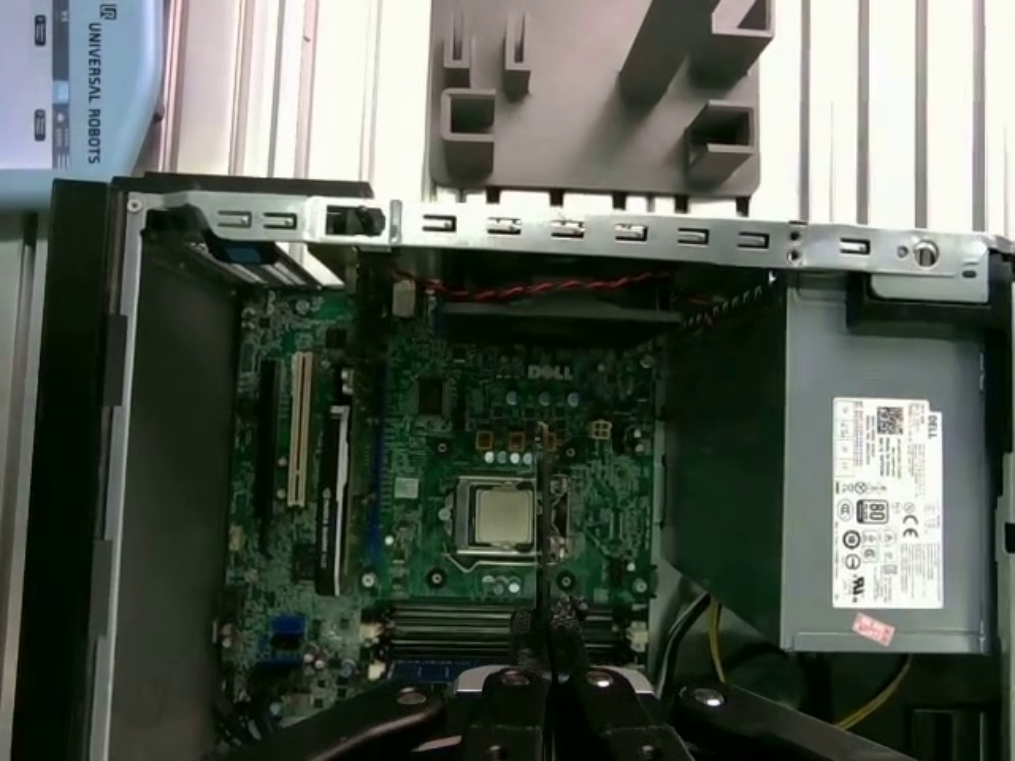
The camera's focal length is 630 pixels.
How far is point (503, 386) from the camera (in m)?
0.371
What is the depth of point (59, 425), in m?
0.203
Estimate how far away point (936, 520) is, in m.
0.233
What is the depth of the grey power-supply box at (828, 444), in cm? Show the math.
Actual span ≈ 13.8 cm
Edges: (825, 651), (832, 280)
Apparent span = √((832 − 825)² + (651 − 280)²) = 371 px
Distance from the camera = focal length × actual span ÷ apparent span = 630 × 13.8 ÷ 371 = 23.4 cm
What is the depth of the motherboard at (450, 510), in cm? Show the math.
Actual span ≈ 24.3 cm
Edges: (231, 501), (651, 519)
Apparent span = √((651 − 231)² + (519 − 501)²) = 420 px
Distance from the camera = focal length × actual span ÷ apparent span = 630 × 24.3 ÷ 420 = 36.5 cm
